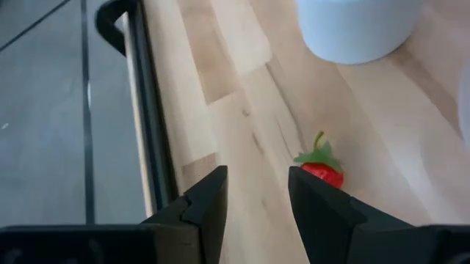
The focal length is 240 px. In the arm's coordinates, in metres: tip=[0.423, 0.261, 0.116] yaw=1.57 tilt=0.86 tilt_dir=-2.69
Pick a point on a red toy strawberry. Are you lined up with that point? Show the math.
Red toy strawberry: at (320, 164)
Where the gripper would land, going straight down: (306, 201)
Offset right in the image ≈ 0.018 m
Offset up in the image ≈ 0.021 m
Image right, in the arm's axes = (cos(yaw), sin(yaw)) = (cos(1.57), sin(1.57)) = (0.001, 1.000)
Image up, in the arm's axes = (-sin(yaw), cos(yaw)) = (-1.000, 0.001)
Move = offset right · image right + offset up · image up = 0.018 · (0.001, 1.000) + 0.021 · (-1.000, 0.001) = (-0.021, 0.018) m
Target = tip + move = (0.423, 0.261) + (-0.021, 0.018) = (0.402, 0.279) m
Length of the move = √((-0.021)² + 0.018²) = 0.028 m
Lined up (within 0.02 m)? 0.028 ≥ 0.02, so no
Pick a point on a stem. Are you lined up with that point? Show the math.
Stem: at (320, 134)
Where the gripper would land, going straight down: (306, 201)
Offset right in the image ≈ 0.018 m
Offset up in the image ≈ 0.054 m
Image right, in the arm's axes = (cos(yaw), sin(yaw)) = (cos(1.57), sin(1.57)) = (0.001, 1.000)
Image up, in the arm's axes = (-sin(yaw), cos(yaw)) = (-1.000, 0.001)
Move = offset right · image right + offset up · image up = 0.018 · (0.001, 1.000) + 0.054 · (-1.000, 0.001) = (-0.054, 0.018) m
Target = tip + move = (0.423, 0.261) + (-0.054, 0.018) = (0.369, 0.279) m
Length of the move = √((-0.054)² + 0.018²) = 0.057 m
Lined up (within 0.02 m)? 0.057 ≥ 0.02, so no
